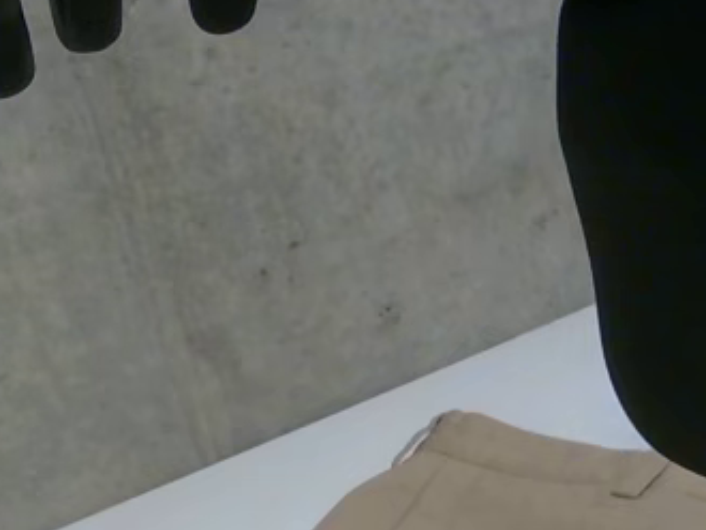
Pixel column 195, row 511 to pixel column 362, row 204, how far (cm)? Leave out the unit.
33.0

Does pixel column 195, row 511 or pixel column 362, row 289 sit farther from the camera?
pixel column 362, row 289

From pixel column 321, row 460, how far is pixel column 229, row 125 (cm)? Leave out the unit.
30.9

